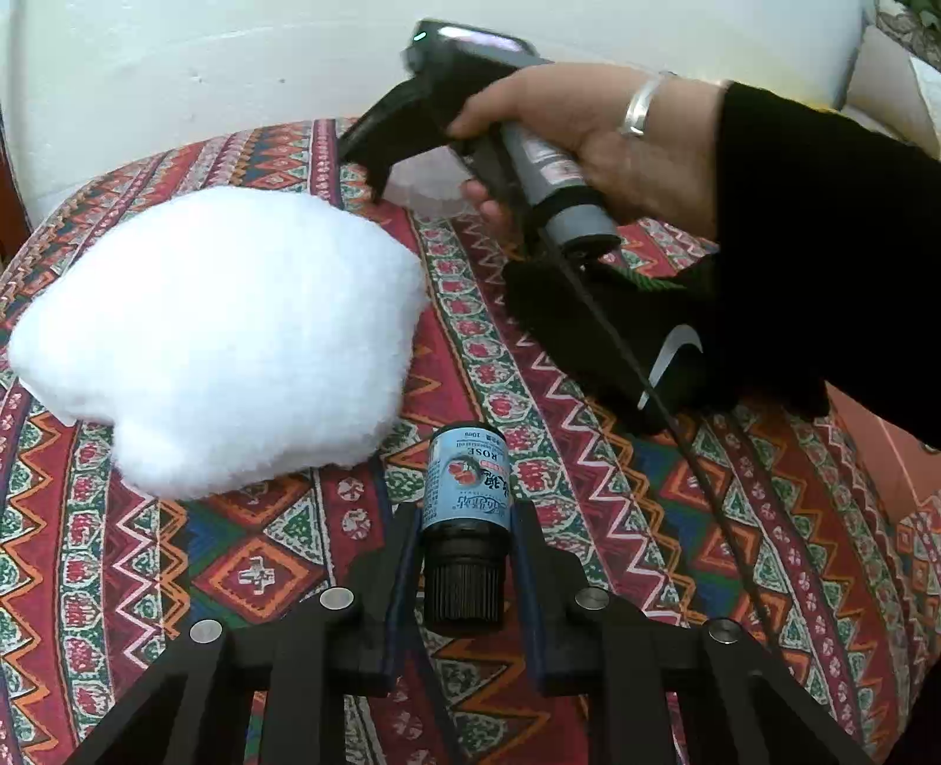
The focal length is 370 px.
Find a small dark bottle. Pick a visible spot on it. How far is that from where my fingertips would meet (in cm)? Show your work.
Where the fingertips would meet: at (463, 497), depth ≈ 13.1 cm
Small dark bottle: at (465, 516), depth ≈ 9.6 cm
Ahead = object depth - fingertip depth = 9.6 - 13.1 = -3.5 cm
Right of the fingertips ≈ 0.1 cm
Down from the fingertips ≈ -0.4 cm
Straight-line distance = sqrt(ahead^2 + right^2 + down^2) = sqrt((-3.5)^2 + 0.1^2 + (-0.4)^2) = 3.5 cm
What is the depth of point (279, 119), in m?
0.389
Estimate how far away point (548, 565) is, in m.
0.080
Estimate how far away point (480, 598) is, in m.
0.089
